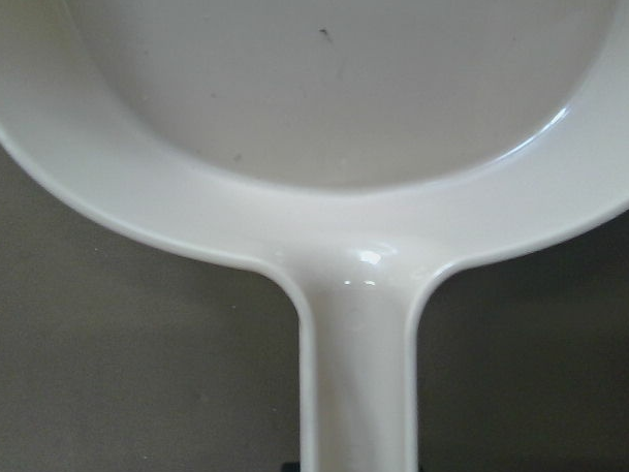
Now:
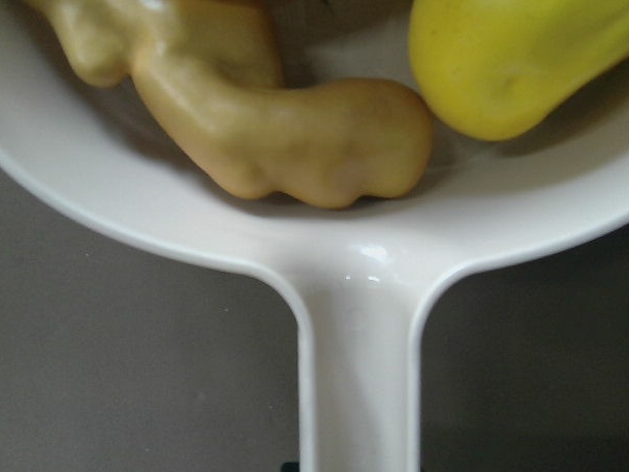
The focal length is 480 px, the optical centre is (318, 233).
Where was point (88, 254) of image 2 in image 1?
[96, 251]
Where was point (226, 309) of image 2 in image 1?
[232, 308]
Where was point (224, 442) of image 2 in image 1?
[225, 449]
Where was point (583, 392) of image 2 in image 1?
[584, 395]
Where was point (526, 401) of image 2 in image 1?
[529, 404]
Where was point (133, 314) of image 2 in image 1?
[138, 313]
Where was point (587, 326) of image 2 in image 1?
[586, 327]
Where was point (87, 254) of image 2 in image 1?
[95, 251]
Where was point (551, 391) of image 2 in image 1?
[553, 394]
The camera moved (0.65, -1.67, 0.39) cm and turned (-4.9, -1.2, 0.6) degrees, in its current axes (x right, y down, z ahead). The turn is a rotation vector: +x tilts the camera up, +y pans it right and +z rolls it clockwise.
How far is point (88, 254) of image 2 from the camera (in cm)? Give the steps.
Same point in image 1: (96, 251)
Lens distortion: small
Corrected for the turn = (96, 251) rotated by (4.9, 1.2, -0.6) degrees = (108, 212)
Parallax in y = 212 - 254 = -42 px
Pixels from centre = 212 - 233 = -21 px
Depth = (focal length * move down - pixels from centre * move ahead) / parallax = (480 * (-1.67) - (-21) * 0.39) / (-42) = (-801.6 - (-8.19)) / (-42) = -793.41 / (-42) = 18.9 cm
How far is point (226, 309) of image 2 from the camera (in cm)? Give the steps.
Same point in image 1: (232, 308)
Lens distortion: small
Corrected for the turn = (232, 308) rotated by (4.9, 1.2, -0.6) degrees = (244, 267)
Parallax in y = 267 - 309 = -42 px
Pixels from centre = 267 - 233 = 34 px
Depth = (focal length * move down - pixels from centre * move ahead) / parallax = (480 * (-1.67) - 34 * 0.39) / (-42) = (-801.6 - 13.26) / (-42) = -814.86 / (-42) = 19.4 cm
